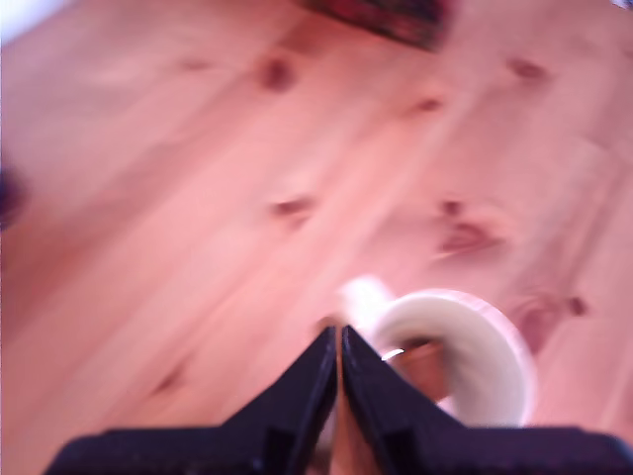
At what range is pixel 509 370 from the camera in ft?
0.719

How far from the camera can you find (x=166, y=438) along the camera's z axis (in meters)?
0.055

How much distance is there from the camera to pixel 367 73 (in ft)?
1.317

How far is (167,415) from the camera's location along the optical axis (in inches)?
10.66

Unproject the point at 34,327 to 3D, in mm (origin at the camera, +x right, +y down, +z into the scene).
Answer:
(-184, 55, 290)

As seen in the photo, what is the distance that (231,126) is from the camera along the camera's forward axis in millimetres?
368

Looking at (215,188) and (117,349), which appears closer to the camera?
(117,349)

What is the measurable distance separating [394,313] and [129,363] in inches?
6.77

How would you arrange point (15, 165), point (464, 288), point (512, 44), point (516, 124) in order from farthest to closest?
point (512, 44) > point (516, 124) > point (15, 165) > point (464, 288)

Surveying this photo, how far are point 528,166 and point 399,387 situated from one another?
0.327 metres

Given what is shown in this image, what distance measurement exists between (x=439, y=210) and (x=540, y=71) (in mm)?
186

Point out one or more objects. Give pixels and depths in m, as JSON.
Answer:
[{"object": "brown capsule", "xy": [427, 368], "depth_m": 0.252}]

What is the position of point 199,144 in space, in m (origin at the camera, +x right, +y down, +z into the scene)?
(-0.096, -0.077, 0.358)

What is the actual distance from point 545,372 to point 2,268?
369 millimetres

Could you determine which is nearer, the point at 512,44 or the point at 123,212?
the point at 123,212

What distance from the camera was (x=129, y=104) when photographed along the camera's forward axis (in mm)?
372

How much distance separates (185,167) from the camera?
1.143ft

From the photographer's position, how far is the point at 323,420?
0.093m
